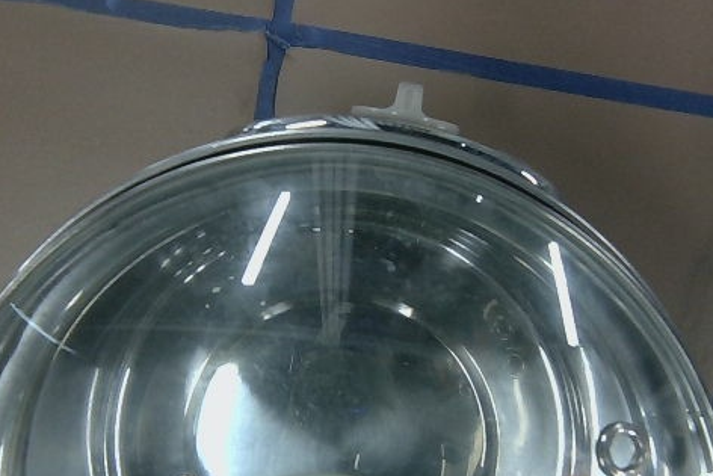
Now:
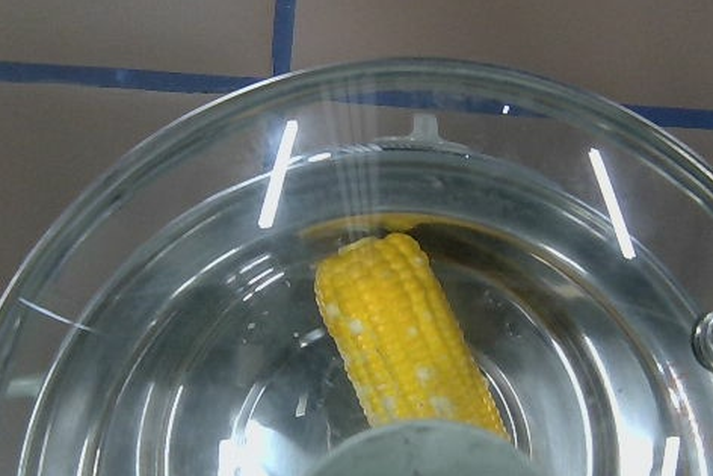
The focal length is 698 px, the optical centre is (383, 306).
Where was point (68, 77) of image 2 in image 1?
out of view
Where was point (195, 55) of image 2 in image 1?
out of view
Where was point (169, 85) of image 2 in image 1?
[162, 17]
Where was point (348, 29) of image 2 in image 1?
out of view
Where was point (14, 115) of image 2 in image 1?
out of view
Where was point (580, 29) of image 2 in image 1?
out of view
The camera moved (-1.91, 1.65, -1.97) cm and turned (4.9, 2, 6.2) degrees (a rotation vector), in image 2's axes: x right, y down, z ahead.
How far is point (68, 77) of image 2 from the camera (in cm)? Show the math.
In image 1: out of view, so can't triangulate
Depth by eye ≈ 34.1 cm
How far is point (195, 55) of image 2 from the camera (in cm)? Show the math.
In image 1: out of view, so can't triangulate
Depth by eye ≈ 34.5 cm
